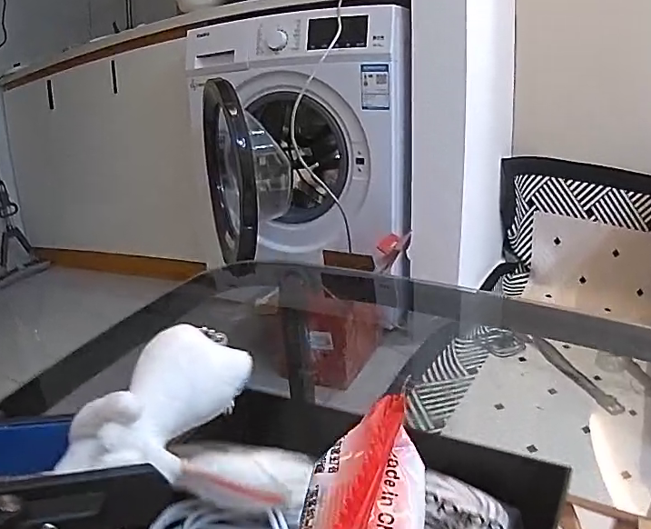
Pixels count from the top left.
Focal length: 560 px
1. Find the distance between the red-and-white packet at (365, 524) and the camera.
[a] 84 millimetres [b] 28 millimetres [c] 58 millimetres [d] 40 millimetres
a
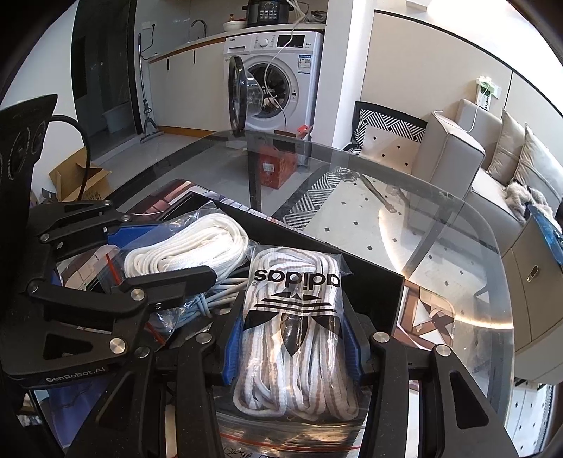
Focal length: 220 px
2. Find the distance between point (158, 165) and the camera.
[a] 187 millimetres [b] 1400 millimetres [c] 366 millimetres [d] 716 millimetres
c
